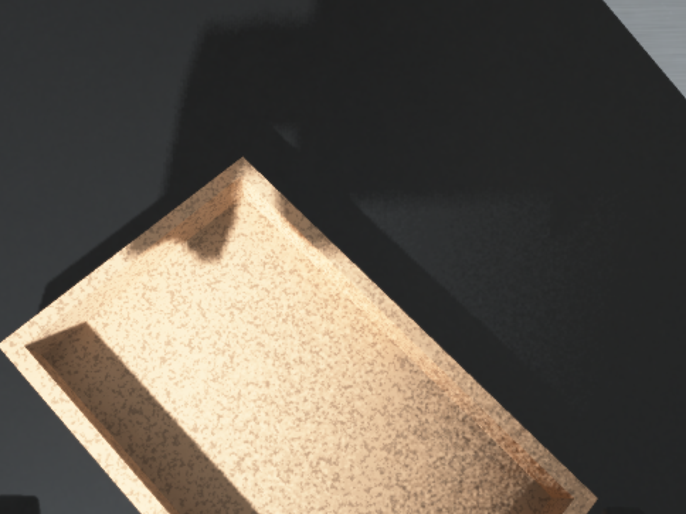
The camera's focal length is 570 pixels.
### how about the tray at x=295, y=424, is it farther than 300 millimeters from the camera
No

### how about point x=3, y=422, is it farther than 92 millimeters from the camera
Yes

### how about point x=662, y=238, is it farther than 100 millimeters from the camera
Yes

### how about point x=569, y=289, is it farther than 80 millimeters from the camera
Yes

